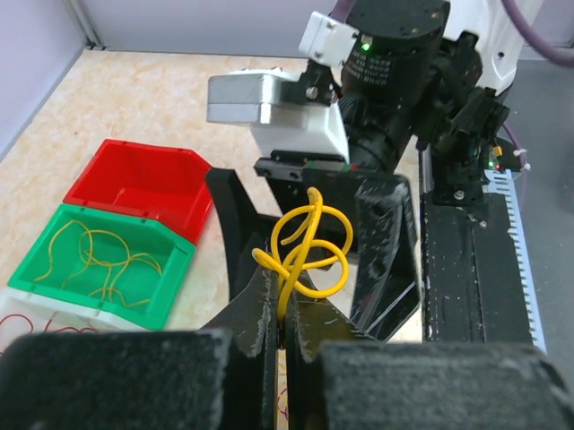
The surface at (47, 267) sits 48 cm from the camera.
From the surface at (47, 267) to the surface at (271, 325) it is 50 cm.
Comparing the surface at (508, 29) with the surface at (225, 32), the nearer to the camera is the surface at (508, 29).
